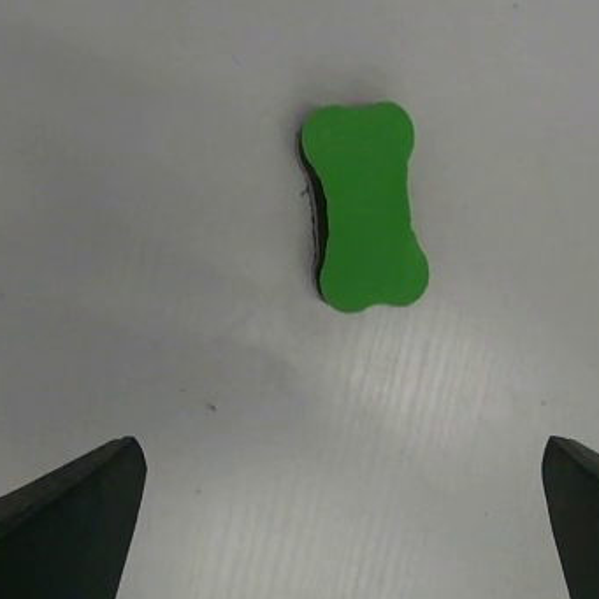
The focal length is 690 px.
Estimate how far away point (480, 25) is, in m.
0.261
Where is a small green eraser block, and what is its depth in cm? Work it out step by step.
Location: (357, 148)
Edge pixels: (353, 107), (374, 304)
Apparent size = sqrt((374 - 353)^2 + (304 - 107)^2) = 198 px
Actual size: about 6.9 cm
Depth = focal length * actual size / apparent size = 690 * 6.9 / 198 = 24.0 cm
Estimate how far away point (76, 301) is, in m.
0.246
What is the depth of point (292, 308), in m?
0.262
